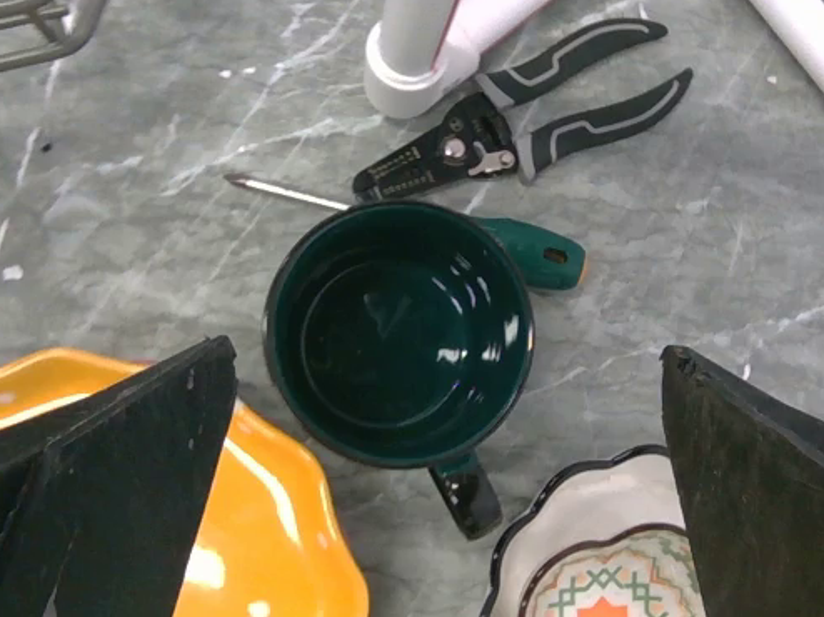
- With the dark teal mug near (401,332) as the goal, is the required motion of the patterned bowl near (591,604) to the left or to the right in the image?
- Left
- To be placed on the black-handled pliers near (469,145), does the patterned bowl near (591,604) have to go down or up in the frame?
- Up
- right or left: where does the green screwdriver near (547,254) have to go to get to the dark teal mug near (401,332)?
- Left
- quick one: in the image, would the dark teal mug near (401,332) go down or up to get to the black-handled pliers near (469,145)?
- Up
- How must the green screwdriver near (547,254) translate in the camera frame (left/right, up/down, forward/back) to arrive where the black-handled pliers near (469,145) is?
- Left: 1.4 inches, up: 2.0 inches, forward: 0.5 inches
